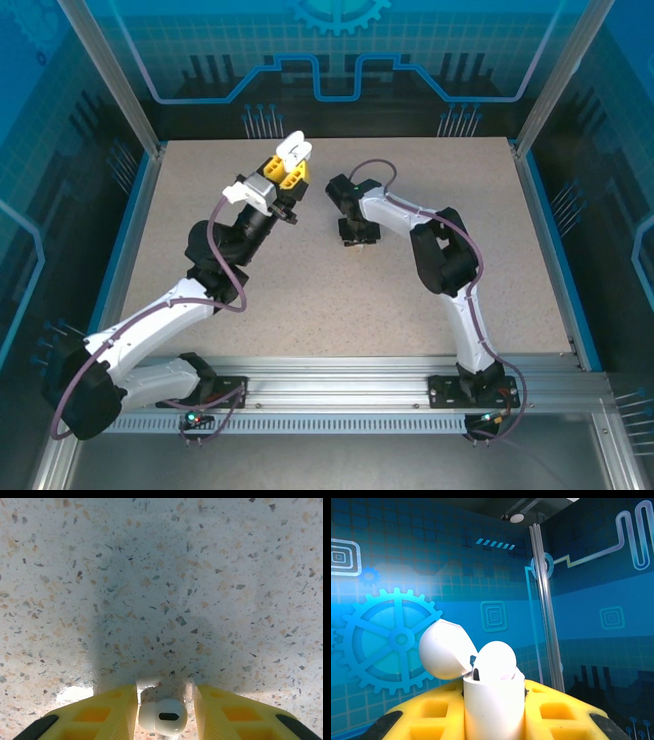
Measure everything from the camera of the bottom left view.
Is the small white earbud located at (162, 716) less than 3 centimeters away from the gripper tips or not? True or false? True.
